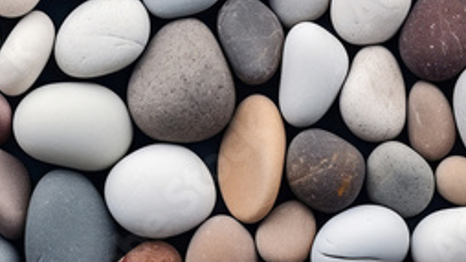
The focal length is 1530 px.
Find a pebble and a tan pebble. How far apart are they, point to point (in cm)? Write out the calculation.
Pebble: pixel (68, 239), depth ≈ 56.3 cm
Tan pebble: pixel (252, 160), depth ≈ 56.9 cm
Offset across the image ≈ 7.4 cm
Depth offset = 56.9 - 56.3 = 0.6 cm
Straight-line distance = √(offset across the image² + depth offset²) = √(7.4² + 0.6²) = 7.4 cm
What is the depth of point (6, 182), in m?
0.56
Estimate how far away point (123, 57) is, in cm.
56.3
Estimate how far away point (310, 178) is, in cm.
56.1
